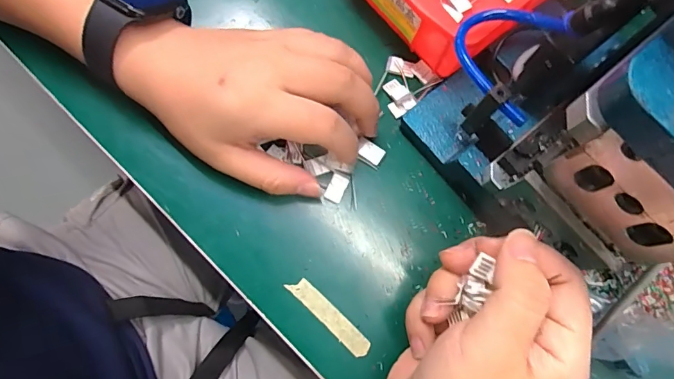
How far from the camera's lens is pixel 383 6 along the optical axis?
0.308 metres

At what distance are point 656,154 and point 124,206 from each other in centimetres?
49.2

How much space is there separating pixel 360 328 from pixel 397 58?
188 mm

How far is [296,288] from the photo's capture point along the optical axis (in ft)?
0.908

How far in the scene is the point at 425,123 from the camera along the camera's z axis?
0.288m

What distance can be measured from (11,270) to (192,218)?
0.201 m

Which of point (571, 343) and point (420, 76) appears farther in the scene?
point (420, 76)

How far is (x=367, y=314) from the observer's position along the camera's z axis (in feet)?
0.902

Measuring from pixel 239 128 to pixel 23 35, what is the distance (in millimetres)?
174

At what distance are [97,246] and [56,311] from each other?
12.3 cm

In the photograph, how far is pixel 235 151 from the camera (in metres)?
0.259

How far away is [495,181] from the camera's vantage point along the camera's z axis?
0.249 m

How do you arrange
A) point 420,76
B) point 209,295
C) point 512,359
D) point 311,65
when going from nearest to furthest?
point 512,359 → point 311,65 → point 420,76 → point 209,295

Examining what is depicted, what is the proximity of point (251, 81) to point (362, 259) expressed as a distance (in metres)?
0.131

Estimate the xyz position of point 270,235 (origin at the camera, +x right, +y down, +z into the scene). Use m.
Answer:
(-0.044, 0.030, 0.284)

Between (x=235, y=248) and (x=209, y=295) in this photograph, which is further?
(x=209, y=295)

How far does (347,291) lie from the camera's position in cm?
27.8

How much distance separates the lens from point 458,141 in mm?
285

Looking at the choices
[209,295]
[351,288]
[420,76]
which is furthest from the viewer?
[209,295]

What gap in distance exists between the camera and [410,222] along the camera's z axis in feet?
0.950

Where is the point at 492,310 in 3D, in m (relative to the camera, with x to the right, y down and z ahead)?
(0.067, 0.052, 0.187)

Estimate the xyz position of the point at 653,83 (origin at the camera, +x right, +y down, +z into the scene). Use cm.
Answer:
(9.1, -3.0, 12.4)

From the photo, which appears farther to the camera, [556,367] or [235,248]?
[235,248]
